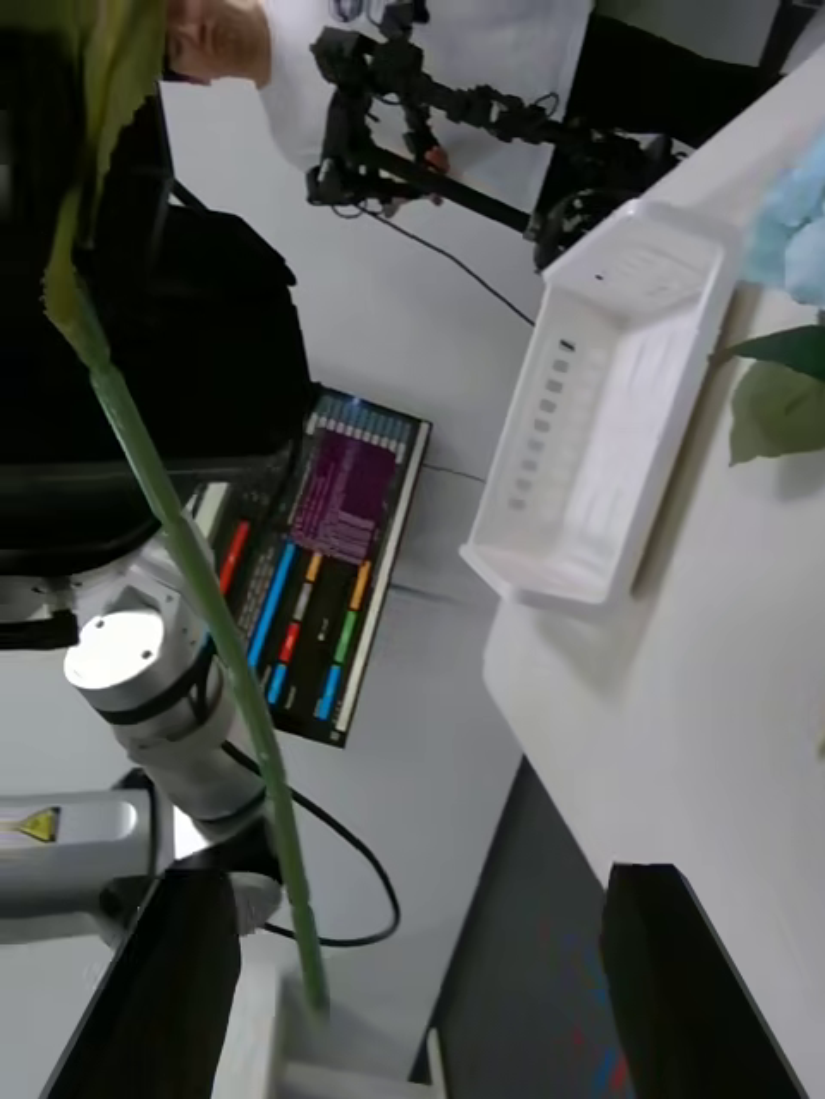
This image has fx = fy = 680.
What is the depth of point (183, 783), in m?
0.338
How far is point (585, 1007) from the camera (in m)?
1.714
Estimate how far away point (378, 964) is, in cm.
259.8
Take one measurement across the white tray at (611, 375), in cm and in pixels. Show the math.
Actual size ~ 35.3 cm
Opposite edges: (532, 604), (664, 206)
Apparent size = sqrt((664 - 532)**2 + (604 - 206)**2) = 419 px
